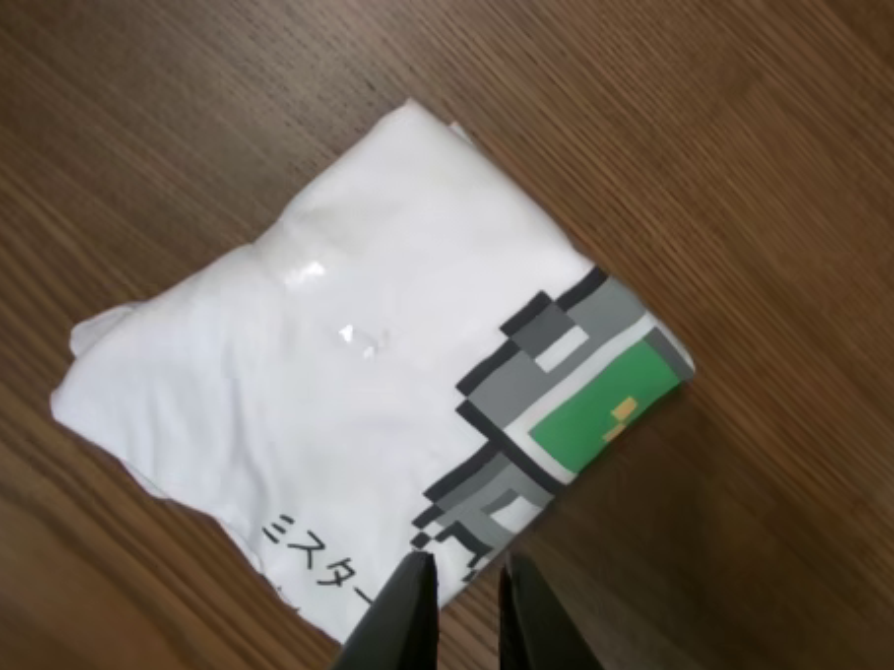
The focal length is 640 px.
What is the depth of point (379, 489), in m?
0.23
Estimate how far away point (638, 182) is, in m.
0.24
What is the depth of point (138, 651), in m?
0.28
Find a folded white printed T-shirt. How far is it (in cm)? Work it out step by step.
Pixel: (357, 416)
Edges: (207, 515), (538, 209)
Size in the image = sqrt((538 - 207)**2 + (515 - 209)**2) = 451 px
Real size ~ 16.7 cm
Depth = focal length * real size / size in the image = 640 * 16.7 / 451 = 23.7 cm
